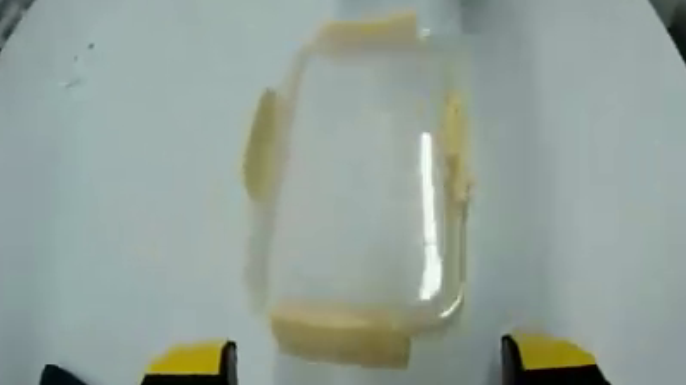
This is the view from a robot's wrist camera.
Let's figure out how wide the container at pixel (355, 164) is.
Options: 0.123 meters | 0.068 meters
0.123 meters

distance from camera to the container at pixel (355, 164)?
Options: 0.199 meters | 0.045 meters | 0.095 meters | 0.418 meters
0.199 meters

